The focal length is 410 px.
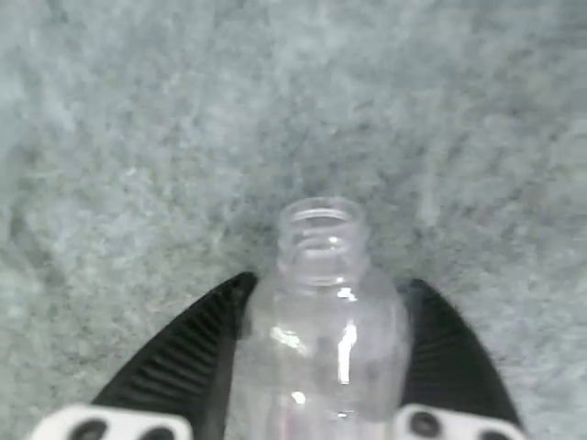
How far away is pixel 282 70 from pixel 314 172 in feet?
0.086

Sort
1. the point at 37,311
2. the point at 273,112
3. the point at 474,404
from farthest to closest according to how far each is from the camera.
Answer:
the point at 37,311 > the point at 273,112 > the point at 474,404

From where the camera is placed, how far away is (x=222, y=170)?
107 mm

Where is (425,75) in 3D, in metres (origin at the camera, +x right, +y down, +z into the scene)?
(0.029, -0.034, 0.098)

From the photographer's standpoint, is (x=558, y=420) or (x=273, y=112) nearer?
(x=273, y=112)

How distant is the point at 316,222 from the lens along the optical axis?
108 millimetres

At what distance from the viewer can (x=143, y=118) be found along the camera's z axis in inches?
4.03

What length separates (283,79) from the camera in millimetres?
99

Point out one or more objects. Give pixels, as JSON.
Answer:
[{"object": "clear bottle", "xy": [323, 242]}]

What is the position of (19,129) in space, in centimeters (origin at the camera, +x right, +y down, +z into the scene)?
(-7.0, -2.3, 10.3)

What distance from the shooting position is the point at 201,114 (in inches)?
4.01

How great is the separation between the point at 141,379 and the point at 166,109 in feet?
0.203

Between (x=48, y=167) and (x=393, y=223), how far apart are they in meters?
0.091

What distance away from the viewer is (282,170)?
10.7 centimetres

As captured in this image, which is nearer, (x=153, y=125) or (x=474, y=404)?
(x=474, y=404)

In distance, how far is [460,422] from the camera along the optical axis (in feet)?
0.248

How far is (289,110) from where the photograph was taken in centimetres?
10.2

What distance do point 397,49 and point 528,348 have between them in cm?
10.0
